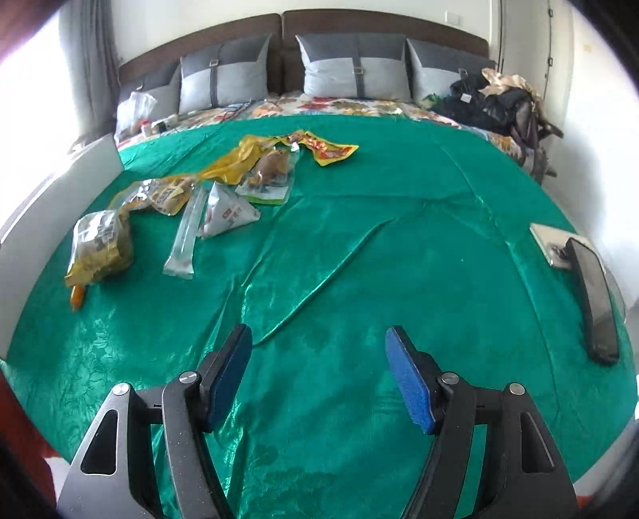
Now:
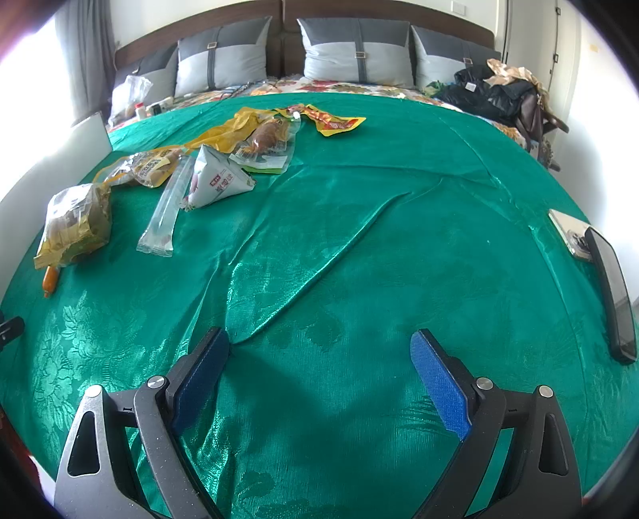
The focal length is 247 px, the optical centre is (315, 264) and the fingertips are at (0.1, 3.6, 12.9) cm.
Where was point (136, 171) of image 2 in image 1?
[153, 198]
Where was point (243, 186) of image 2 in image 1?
[250, 217]
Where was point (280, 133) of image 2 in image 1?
[281, 165]
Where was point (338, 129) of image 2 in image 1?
[333, 158]
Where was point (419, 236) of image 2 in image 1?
[398, 259]
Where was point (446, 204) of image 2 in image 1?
[427, 227]
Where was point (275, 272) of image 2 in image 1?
[279, 291]
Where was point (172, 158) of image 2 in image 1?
[185, 187]
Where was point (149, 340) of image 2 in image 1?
[177, 346]
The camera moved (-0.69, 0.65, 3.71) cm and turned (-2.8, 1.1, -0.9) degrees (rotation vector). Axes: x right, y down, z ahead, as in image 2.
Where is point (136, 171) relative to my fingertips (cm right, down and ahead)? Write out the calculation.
In image 1: (153, 198)
Lens distortion: too large to triangulate
Depth by eye ~ 20.4 cm
Right of the camera ~ -19.7 cm
Down from the camera ~ -10.2 cm
Offset = (right, down, depth) - fingertips = (-19.7, -10.2, 20.4) - (0.1, 3.6, 12.9) = (-19.8, -13.8, 7.5) cm
Is that point where the fingertips would close? no
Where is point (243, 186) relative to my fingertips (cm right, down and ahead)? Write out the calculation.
In image 1: (250, 217)
Lens distortion: too large to triangulate
Depth by eye ~ 19.1 cm
Right of the camera ~ -6.0 cm
Down from the camera ~ -6.4 cm
Offset = (right, down, depth) - fingertips = (-6.0, -6.4, 19.1) - (0.1, 3.6, 12.9) = (-6.1, -10.0, 6.2) cm
Is that point where the fingertips would close? no
